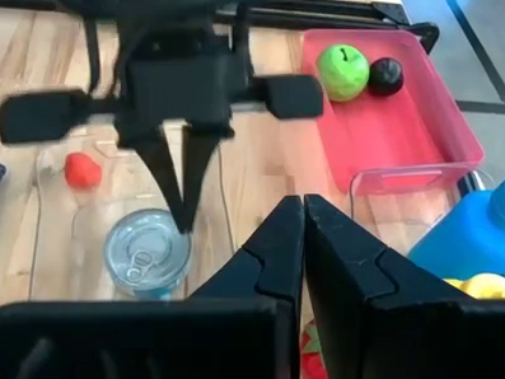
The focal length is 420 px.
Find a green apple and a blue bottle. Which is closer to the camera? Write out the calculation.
Green apple: at (342, 62), depth: about 57.3 cm
Blue bottle: at (484, 238), depth: about 36.1 cm
Compare the depths: 36.1 < 57.3
Closer: blue bottle
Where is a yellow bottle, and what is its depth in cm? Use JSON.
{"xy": [486, 285], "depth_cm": 28.0}
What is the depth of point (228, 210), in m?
0.490
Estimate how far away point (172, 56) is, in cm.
18.9
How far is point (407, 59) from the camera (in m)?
0.654
